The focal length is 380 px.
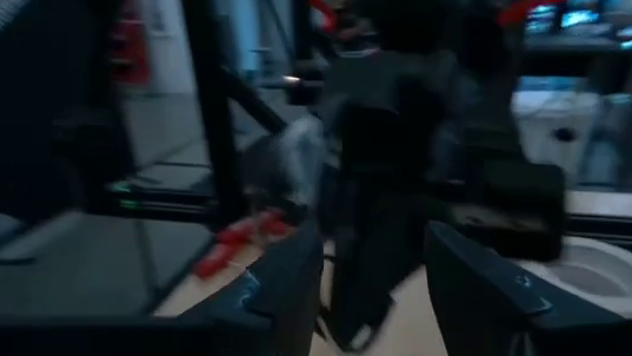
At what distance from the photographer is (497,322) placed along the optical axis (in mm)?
65

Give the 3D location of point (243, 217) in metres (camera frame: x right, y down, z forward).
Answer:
(-0.107, 0.058, 0.573)

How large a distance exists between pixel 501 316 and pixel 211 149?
499mm

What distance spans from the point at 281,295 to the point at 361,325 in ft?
0.454

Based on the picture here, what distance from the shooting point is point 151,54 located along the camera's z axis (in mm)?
3988

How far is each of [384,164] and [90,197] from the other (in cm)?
59.8

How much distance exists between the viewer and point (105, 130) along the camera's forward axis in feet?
2.052

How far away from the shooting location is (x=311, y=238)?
0.299ft

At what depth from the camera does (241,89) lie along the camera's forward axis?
1.609 ft

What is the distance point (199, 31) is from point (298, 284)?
0.455 metres

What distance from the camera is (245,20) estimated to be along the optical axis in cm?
372.6

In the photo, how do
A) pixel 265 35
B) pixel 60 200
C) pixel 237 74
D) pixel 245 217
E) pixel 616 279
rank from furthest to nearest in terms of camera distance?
pixel 265 35 → pixel 60 200 → pixel 245 217 → pixel 237 74 → pixel 616 279

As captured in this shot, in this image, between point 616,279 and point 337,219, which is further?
point 616,279

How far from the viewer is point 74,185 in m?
0.645

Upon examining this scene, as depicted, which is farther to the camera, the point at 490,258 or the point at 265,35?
the point at 265,35

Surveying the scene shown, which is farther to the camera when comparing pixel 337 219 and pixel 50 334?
pixel 337 219

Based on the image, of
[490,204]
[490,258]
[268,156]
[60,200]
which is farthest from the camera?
[60,200]

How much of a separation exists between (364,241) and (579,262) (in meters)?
0.305

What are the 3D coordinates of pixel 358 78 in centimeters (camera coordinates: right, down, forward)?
(2.2, -5.1, 19.2)

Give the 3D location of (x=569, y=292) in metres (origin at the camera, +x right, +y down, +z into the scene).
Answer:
(0.044, 0.020, 0.063)

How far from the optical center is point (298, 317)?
0.241 feet

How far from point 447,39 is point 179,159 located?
308.0 centimetres

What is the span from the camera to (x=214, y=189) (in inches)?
21.65
